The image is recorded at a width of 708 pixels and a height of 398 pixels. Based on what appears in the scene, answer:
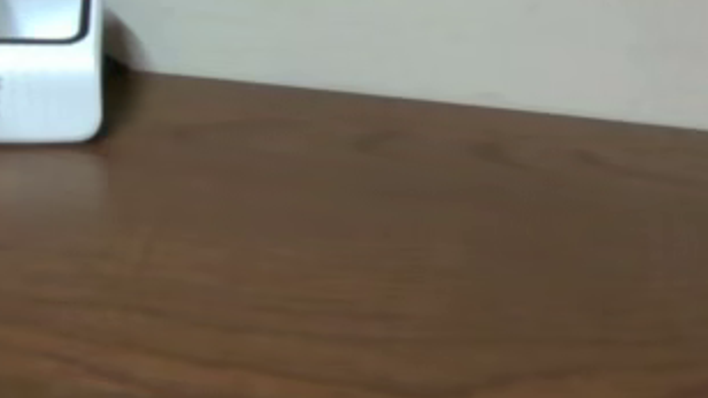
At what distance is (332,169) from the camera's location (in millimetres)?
506

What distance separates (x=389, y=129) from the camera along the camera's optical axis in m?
0.569

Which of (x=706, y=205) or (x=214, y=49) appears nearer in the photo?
(x=706, y=205)

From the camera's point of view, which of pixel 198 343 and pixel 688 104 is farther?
pixel 688 104

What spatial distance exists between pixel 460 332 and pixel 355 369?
0.207ft

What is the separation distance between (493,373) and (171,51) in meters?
0.376

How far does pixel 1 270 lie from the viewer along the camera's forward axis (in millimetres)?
376

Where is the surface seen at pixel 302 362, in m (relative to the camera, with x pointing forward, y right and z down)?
(0.347, -0.024, 0.076)

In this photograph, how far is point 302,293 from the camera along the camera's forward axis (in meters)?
0.391

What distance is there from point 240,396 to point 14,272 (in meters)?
0.143

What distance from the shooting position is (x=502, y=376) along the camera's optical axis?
0.355 meters

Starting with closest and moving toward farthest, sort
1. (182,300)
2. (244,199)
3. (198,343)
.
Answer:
(198,343) → (182,300) → (244,199)

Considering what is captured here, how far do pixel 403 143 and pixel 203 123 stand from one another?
14.7 centimetres

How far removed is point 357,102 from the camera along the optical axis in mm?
605

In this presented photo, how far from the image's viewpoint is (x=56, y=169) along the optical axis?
466 mm

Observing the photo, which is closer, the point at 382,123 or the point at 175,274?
the point at 175,274

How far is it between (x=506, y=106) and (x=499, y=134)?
1.61 inches

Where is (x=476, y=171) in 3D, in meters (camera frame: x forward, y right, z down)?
(0.526, 0.085, -0.019)

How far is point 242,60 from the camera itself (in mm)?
596

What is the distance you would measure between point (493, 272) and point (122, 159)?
0.808ft

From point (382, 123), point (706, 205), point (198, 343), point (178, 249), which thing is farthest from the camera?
point (382, 123)

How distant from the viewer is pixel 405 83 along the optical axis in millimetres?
603

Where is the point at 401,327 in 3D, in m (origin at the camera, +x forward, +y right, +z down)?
(0.377, 0.023, 0.065)
